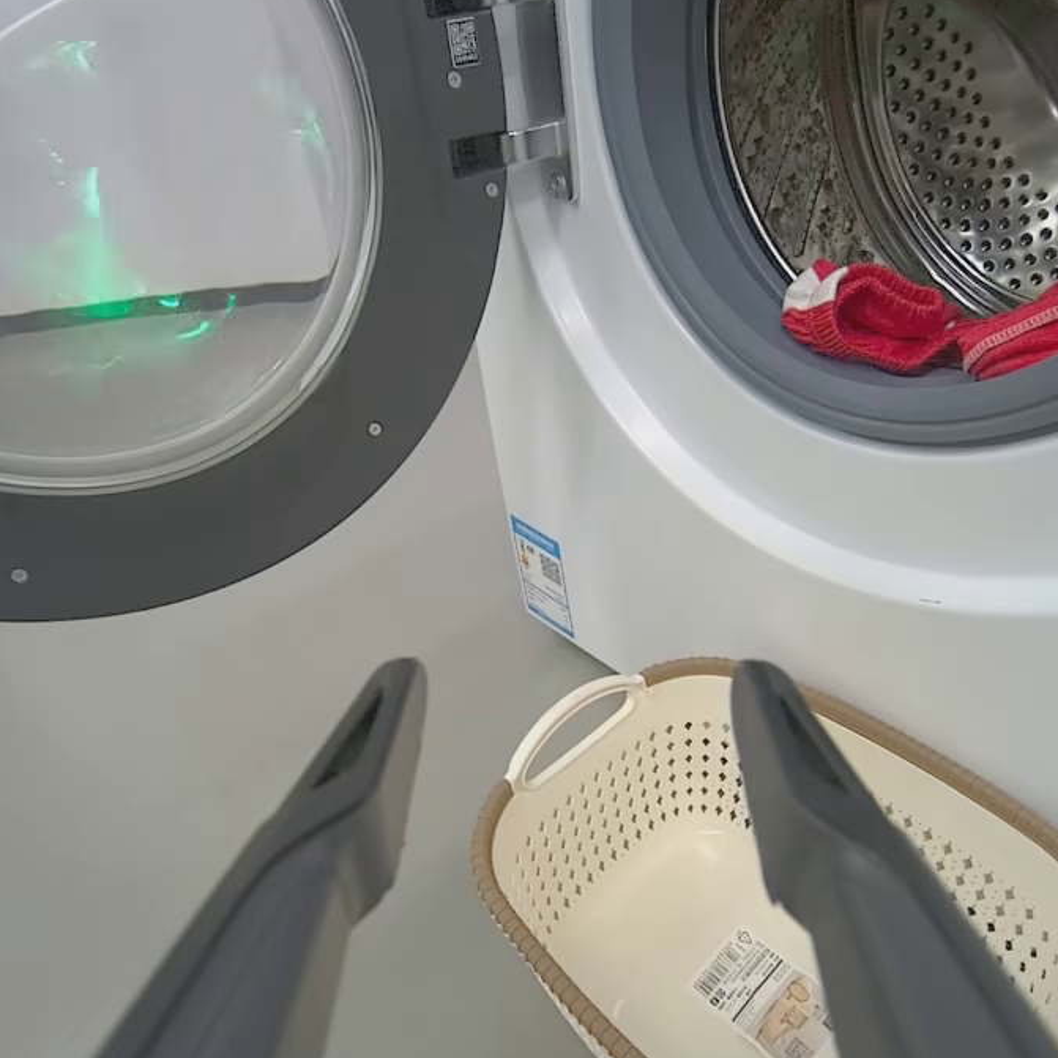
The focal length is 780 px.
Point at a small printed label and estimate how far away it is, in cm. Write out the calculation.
Position in the image: (752, 989)
Edges: (742, 1034), (795, 970)
Apparent span = √((795 - 742)² + (1034 - 970)²) = 83 px
Actual span ≈ 5.2 cm
Distance from the camera = focal length × actual span / apparent span = 780 × 5.2 / 83 = 48.9 cm
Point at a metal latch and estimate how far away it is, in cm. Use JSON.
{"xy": [529, 145], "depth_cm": 43.0}
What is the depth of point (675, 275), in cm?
43.0
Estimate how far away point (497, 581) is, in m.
0.848
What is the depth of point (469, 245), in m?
0.436
